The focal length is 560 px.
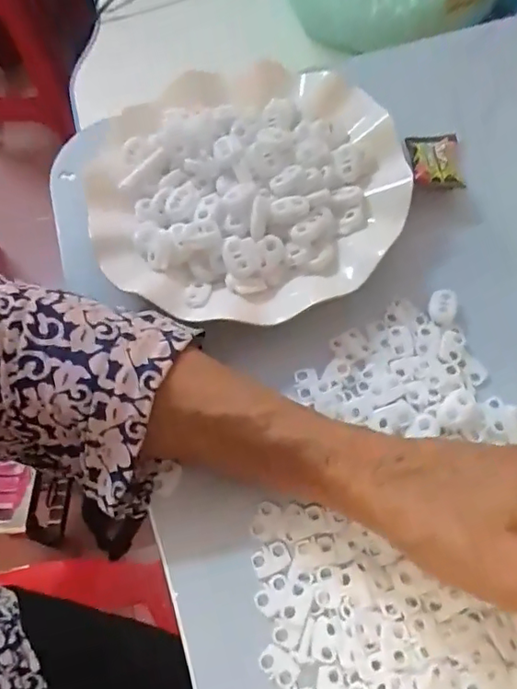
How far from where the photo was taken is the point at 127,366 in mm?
252

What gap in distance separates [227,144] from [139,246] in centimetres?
8.2

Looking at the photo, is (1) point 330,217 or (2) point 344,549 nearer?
(2) point 344,549

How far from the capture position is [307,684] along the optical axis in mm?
235

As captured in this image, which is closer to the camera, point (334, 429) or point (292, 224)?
point (334, 429)

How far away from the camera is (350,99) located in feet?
1.17

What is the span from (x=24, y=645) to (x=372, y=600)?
0.829 ft

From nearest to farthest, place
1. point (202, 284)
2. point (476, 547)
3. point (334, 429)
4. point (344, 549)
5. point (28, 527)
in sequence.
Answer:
1. point (476, 547)
2. point (334, 429)
3. point (344, 549)
4. point (202, 284)
5. point (28, 527)

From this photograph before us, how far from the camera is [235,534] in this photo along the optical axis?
0.27m

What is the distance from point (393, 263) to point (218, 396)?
0.13 m

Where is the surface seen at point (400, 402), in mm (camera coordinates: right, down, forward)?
(72, 30, 283)

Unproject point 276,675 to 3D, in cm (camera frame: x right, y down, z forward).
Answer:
(0.8, 14.4, 23.8)

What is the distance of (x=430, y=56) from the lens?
1.295 feet

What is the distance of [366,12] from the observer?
472 millimetres

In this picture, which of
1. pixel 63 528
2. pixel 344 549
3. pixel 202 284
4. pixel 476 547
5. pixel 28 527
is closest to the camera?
pixel 476 547

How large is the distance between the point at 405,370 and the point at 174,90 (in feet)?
0.80

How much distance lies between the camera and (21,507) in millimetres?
829

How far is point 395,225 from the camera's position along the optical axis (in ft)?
1.03

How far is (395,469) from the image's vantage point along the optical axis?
207mm

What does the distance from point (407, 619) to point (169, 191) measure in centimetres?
25.9

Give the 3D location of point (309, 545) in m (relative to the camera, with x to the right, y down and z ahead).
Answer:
(0.024, 0.094, 0.259)
